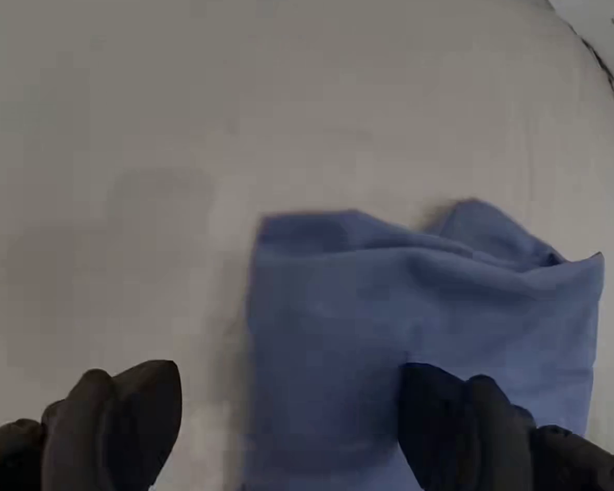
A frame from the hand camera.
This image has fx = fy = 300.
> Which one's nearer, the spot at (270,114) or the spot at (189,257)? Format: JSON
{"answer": "spot at (189,257)"}
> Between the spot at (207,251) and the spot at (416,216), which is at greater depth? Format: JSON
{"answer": "spot at (416,216)"}
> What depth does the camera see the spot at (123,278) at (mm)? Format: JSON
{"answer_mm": 125}
